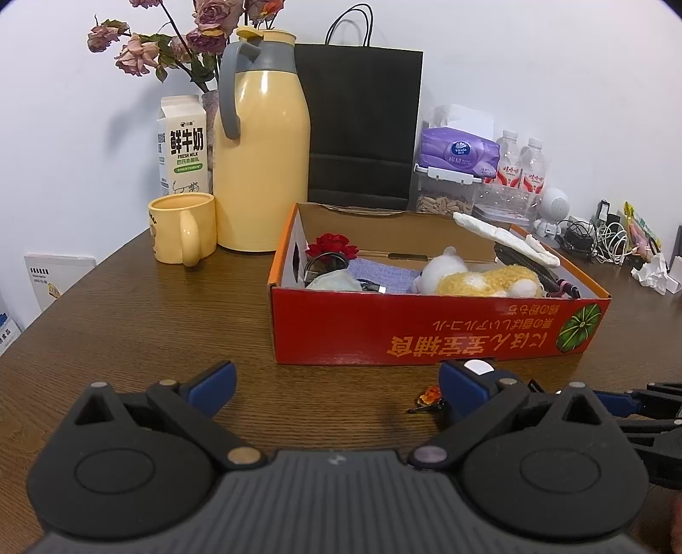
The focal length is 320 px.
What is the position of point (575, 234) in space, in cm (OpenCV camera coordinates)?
(55.6, -11.8, 58.9)

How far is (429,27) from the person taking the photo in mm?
464

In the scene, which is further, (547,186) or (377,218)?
(547,186)

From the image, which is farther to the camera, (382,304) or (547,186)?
(547,186)

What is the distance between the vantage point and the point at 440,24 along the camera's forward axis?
0.460 metres

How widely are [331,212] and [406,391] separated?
263mm

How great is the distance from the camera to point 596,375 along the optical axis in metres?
0.236

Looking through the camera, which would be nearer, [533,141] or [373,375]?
[373,375]

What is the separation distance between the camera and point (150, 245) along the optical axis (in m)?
0.439

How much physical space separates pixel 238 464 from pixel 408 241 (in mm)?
410

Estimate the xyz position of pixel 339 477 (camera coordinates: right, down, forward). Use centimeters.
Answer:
(0.0, 3.8, 5.4)

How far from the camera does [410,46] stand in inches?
19.29

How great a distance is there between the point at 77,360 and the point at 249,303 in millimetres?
188

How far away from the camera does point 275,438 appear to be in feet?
0.599

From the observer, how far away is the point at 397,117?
465 millimetres

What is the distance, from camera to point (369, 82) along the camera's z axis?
446mm

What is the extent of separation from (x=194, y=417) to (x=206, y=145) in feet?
1.652

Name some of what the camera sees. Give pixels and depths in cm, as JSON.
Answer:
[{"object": "red flower", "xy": [332, 247], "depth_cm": 38.5}, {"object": "mug", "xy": [183, 232], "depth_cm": 33.4}, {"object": "plush toy", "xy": [482, 281], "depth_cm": 24.7}, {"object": "milk carton", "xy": [183, 147], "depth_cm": 43.4}, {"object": "yellow thermos", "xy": [260, 170], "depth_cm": 37.8}, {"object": "black paper bag", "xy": [362, 127], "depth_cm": 48.2}]
